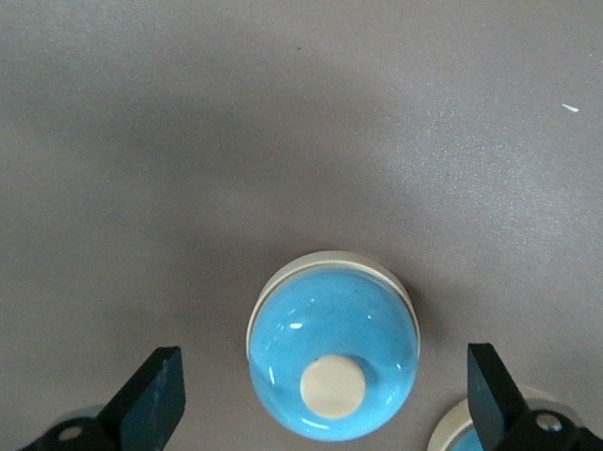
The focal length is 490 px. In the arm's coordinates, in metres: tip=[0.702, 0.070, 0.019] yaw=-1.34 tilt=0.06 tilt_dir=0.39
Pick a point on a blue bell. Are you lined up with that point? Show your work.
Blue bell: at (333, 349)
Where the gripper would land: (325, 354)
Offset right in the image ≈ 0.004 m
Offset up in the image ≈ 0.008 m
Image right, in the arm's axes = (cos(yaw), sin(yaw)) = (cos(-1.34), sin(-1.34)) = (0.229, -0.973)
Image up, in the arm's axes = (-sin(yaw), cos(yaw)) = (0.973, 0.229)
Move = offset right × image right + offset up × image up = 0.004 × (0.229, -0.973) + 0.008 × (0.973, 0.229) = (0.009, -0.002) m
Goal = tip + move = (0.702, 0.070) + (0.009, -0.002) = (0.711, 0.068) m
Distance to move = √(0.009² + (-0.002)²) = 0.009 m
Lined up (within 0.02 m)? 0.009 < 0.02, so yes
